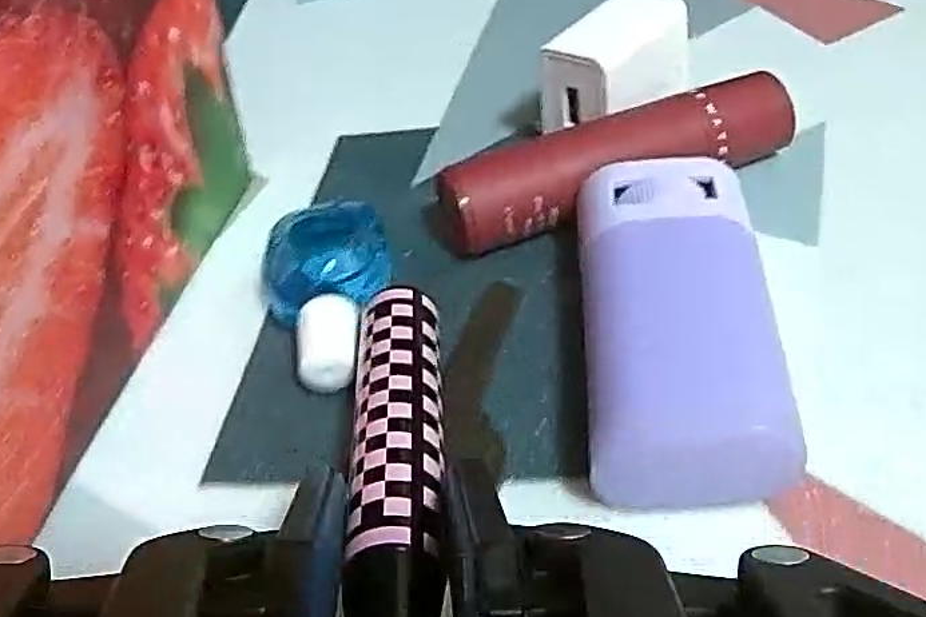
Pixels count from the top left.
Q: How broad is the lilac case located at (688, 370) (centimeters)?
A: 4.0cm.
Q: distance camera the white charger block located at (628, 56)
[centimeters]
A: 26.8cm.
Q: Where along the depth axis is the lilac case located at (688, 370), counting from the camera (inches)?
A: 7.2in.
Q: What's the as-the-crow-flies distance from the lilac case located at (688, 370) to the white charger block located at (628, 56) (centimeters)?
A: 11.4cm.
